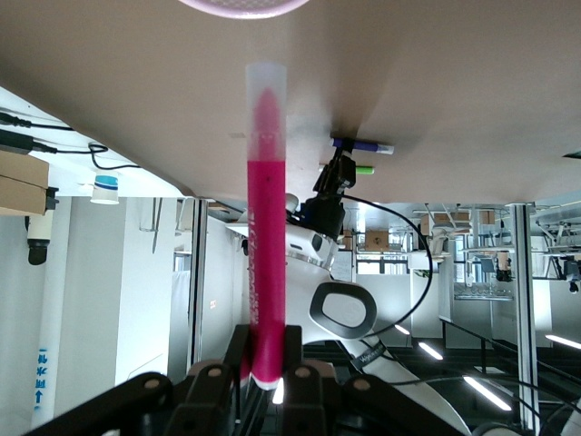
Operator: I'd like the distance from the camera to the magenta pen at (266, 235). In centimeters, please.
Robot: 13.8 cm
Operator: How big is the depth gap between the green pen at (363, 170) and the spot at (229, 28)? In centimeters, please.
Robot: 46.2 cm
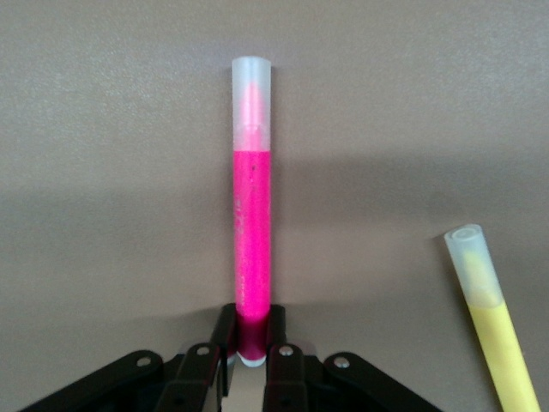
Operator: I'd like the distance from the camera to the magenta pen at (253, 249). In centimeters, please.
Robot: 13.7 cm
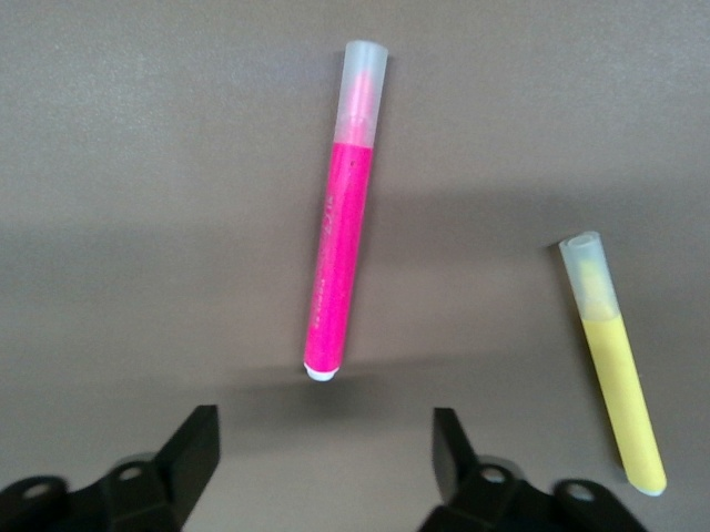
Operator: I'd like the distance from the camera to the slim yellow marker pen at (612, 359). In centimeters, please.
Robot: 18.2 cm
